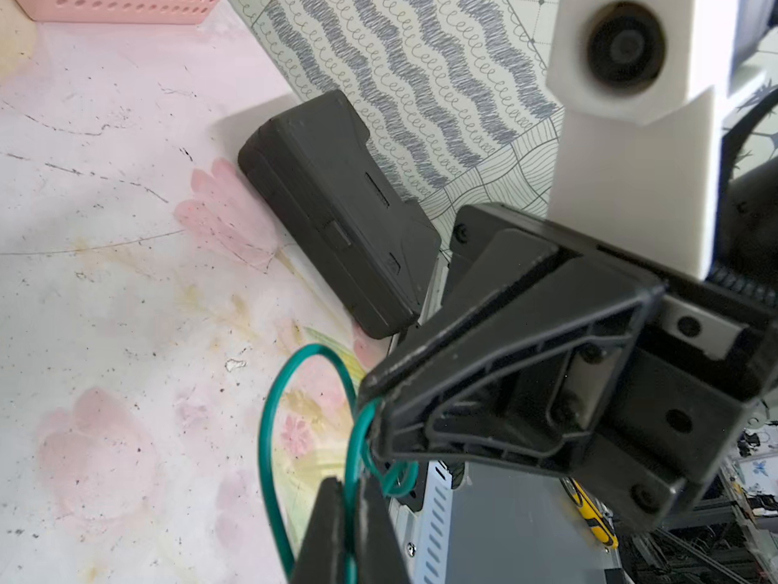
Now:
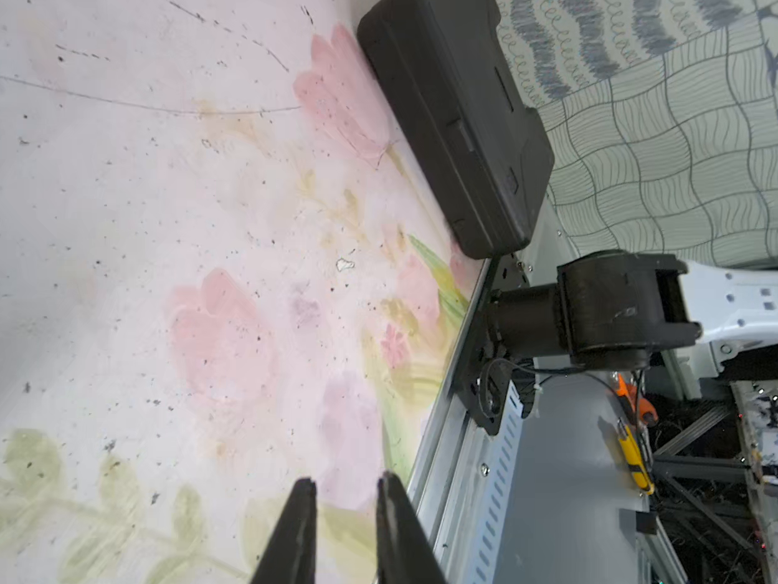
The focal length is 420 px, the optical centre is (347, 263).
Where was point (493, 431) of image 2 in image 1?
[416, 507]
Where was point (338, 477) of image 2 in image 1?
[237, 583]
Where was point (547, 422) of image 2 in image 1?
[481, 488]
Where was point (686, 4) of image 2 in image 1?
[515, 104]
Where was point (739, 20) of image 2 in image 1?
[556, 112]
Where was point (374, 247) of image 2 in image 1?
[267, 343]
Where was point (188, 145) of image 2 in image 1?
[61, 280]
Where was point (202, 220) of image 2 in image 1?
[76, 345]
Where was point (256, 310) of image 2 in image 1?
[135, 422]
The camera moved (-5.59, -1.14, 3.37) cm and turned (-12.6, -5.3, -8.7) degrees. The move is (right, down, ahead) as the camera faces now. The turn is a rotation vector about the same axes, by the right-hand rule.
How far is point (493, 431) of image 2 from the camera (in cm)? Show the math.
In image 1: (416, 507)
Lens distortion: small, but non-square pixels can throw off triangulation
Depth ≈ 37.0 cm
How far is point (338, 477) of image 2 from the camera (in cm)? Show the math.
In image 1: (237, 583)
Lens distortion: small, but non-square pixels can throw off triangulation
Depth ≈ 24.8 cm
